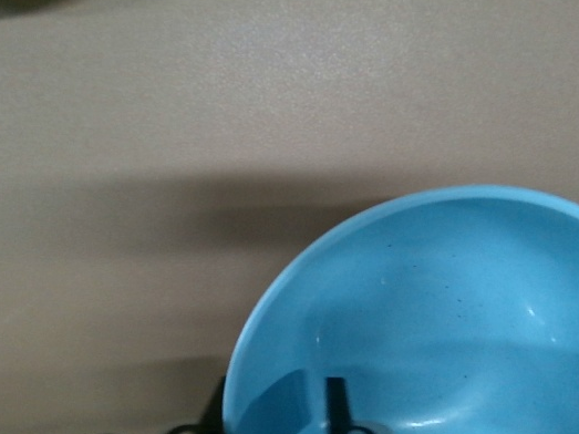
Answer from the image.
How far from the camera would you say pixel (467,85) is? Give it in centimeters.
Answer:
15.4 cm
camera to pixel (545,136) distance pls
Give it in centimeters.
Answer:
15.7 cm
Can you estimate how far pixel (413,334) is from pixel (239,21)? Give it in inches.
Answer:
5.1 in
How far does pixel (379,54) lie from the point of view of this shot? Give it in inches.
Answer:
6.0 in
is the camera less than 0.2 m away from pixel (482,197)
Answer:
yes
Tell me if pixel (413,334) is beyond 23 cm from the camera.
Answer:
no
